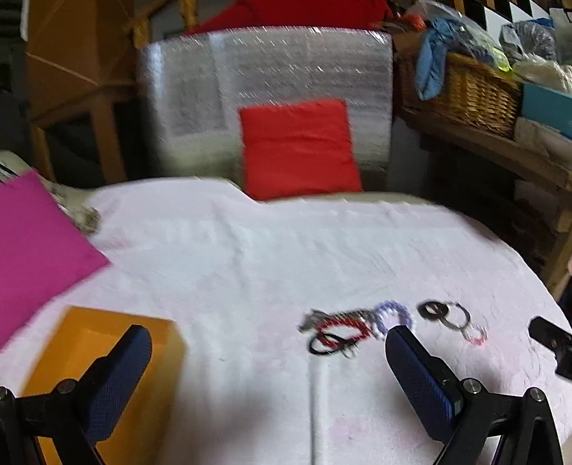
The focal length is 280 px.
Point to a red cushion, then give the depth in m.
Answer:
[299, 149], 0.922 m

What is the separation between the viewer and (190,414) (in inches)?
10.05

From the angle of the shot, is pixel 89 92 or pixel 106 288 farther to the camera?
pixel 89 92

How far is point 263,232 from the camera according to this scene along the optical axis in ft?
2.039

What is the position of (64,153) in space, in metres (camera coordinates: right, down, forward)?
(-0.872, -0.333, 0.800)

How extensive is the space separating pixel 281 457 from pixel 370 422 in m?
0.105

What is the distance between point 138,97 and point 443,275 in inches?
47.39

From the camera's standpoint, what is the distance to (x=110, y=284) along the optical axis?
470mm

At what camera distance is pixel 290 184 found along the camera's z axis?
0.890 meters

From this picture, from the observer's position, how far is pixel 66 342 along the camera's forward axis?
291mm

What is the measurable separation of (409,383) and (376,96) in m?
1.120

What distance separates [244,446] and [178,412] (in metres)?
0.090

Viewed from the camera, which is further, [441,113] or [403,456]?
[441,113]

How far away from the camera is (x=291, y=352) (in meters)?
0.336

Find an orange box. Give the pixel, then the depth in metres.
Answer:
(149, 404), 0.215 metres

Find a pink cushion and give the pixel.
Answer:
(6, 250)

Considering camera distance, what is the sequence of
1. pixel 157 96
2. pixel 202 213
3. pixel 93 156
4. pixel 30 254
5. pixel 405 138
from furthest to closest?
1. pixel 405 138
2. pixel 157 96
3. pixel 93 156
4. pixel 202 213
5. pixel 30 254

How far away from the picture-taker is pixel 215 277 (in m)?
0.482

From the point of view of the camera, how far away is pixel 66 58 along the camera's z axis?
23.91 inches

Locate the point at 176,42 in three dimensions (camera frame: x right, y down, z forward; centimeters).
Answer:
(-40.7, -75.0, 82.0)
